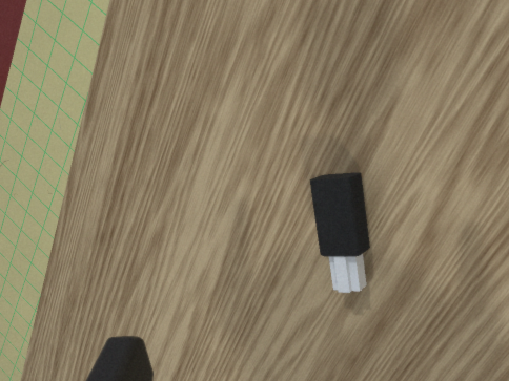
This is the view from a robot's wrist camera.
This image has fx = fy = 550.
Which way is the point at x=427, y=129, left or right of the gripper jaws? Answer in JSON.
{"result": "right"}
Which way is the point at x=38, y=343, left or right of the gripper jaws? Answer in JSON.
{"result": "left"}
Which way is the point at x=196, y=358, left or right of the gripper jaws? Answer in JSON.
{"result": "left"}
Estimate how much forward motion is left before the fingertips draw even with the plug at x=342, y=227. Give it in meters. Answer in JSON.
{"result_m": 0.096}
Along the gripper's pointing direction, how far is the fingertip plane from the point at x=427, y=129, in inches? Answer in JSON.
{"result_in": 4.2}
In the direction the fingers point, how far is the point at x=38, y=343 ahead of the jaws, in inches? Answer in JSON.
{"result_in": 6.3}
